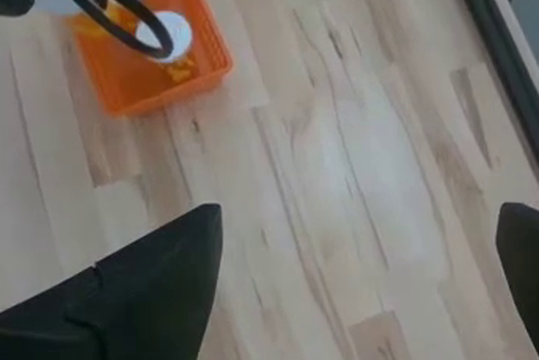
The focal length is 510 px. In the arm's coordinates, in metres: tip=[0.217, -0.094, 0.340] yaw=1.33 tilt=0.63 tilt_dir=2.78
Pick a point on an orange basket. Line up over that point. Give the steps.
Orange basket: pixel (139, 84)
Where the gripper would land: (288, 262)
Error right in the image ≈ -0.143 m
Error up in the image ≈ 0.162 m
Image right, in the arm's axes = (cos(yaw), sin(yaw)) = (cos(1.33), sin(1.33)) = (0.238, 0.971)
Image up, in the arm's axes = (-sin(yaw), cos(yaw)) = (-0.971, 0.238)
Move = error right · image right + error up · image up = -0.143 · (0.238, 0.971) + 0.162 · (-0.971, 0.238) = (-0.191, -0.100) m
Target = tip + move = (0.217, -0.094) + (-0.191, -0.100) = (0.026, -0.194) m
Length of the move = √((-0.191)² + (-0.100)²) = 0.216 m
Lined up before moving (within 0.02 m)? 0.216 ≥ 0.02, so no
